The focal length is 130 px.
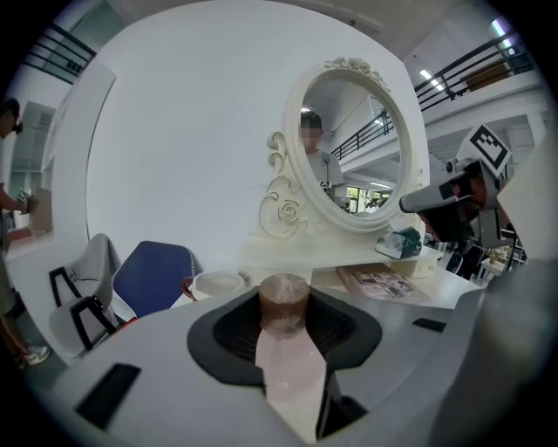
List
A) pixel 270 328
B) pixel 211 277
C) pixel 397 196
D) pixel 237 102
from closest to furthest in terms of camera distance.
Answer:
pixel 270 328
pixel 211 277
pixel 237 102
pixel 397 196

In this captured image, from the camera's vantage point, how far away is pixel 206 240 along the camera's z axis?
1.304ft

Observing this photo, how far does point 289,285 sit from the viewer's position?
0.09m

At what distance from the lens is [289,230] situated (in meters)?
0.37

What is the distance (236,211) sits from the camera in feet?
1.25

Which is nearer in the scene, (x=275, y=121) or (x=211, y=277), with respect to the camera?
(x=211, y=277)

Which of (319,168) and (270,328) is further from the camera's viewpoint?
(319,168)

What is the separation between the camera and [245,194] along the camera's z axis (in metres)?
0.37

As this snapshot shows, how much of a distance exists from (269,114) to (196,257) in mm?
527

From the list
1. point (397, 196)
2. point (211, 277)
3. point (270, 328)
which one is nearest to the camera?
point (270, 328)

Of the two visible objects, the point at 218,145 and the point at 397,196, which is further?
the point at 397,196

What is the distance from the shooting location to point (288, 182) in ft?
1.17

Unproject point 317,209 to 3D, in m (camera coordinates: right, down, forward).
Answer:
(0.108, -0.038, 0.368)

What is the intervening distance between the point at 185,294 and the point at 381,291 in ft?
1.44

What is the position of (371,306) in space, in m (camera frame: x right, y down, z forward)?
(0.056, 0.052, 0.063)

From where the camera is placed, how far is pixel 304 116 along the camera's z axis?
0.34 m

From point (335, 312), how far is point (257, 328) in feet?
0.21

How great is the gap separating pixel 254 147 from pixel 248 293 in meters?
0.38

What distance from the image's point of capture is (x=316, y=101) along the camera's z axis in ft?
1.13

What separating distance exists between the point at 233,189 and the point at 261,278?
261 mm

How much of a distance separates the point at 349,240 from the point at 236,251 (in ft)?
1.18

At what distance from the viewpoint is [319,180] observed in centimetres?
38.6

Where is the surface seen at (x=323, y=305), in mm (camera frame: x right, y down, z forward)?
(28, 54, 75)
